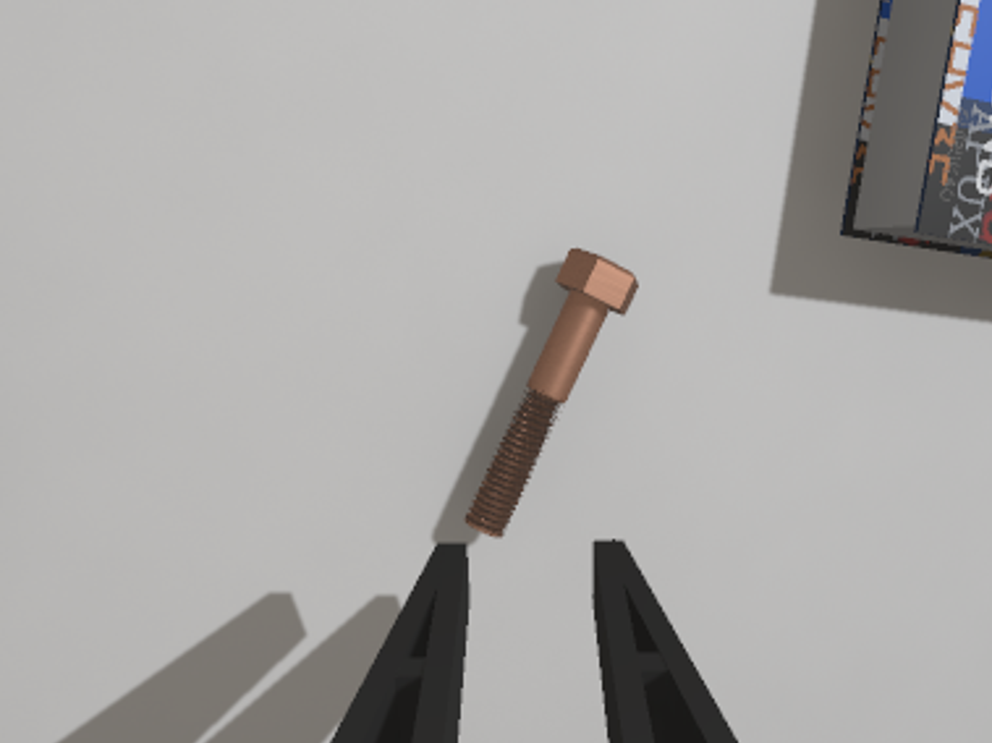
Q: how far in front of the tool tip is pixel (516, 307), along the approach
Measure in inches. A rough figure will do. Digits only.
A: 2
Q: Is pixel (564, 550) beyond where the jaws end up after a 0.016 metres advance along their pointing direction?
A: Yes
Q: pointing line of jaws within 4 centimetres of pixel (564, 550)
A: Yes
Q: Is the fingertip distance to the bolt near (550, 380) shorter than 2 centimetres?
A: No
